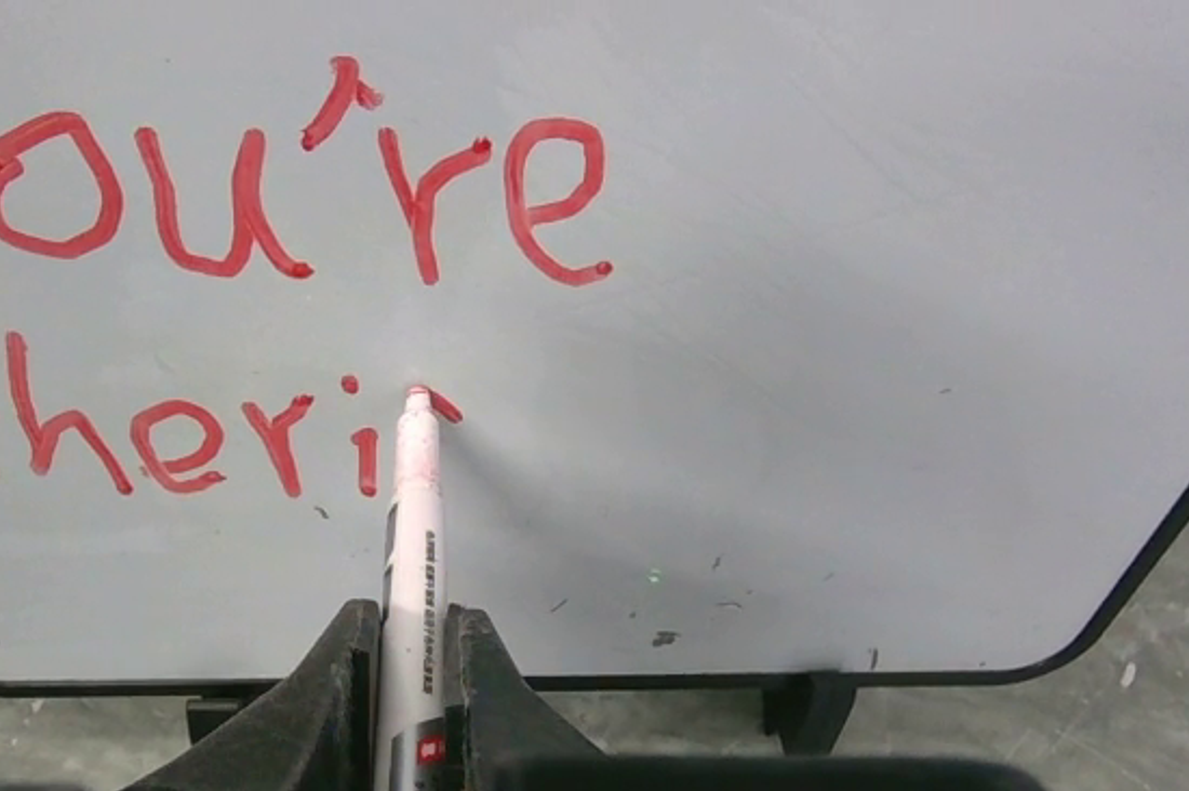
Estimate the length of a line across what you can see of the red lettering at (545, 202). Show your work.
Real size ≈ 1.4 cm
Edge pixels: (506, 205), (590, 200)
Size in pixels = √((590 − 506)² + (205 − 200)²) = 84 px
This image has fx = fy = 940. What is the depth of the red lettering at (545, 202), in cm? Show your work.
Depth = focal length × real size ÷ size in pixels = 940 × 1.4 ÷ 84 = 15.7 cm
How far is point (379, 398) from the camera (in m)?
0.183
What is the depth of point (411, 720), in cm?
12.1
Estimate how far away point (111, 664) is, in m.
0.227
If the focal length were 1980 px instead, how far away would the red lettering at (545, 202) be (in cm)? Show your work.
Depth = focal length × real size ÷ size in pixels = 1980 × 1.4 ÷ 84 = 33.0 cm
